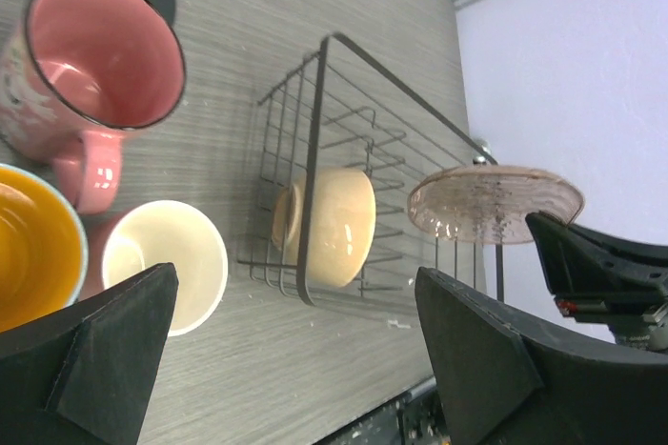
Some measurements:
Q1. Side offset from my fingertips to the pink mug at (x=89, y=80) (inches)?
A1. left: 6.3 inches

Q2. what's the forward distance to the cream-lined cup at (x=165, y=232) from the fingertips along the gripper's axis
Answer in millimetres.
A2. 96 millimetres

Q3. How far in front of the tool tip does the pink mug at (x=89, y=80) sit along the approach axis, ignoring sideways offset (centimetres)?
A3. 20.4 centimetres

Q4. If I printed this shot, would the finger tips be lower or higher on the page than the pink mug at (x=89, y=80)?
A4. lower

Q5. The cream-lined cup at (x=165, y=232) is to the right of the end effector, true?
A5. no

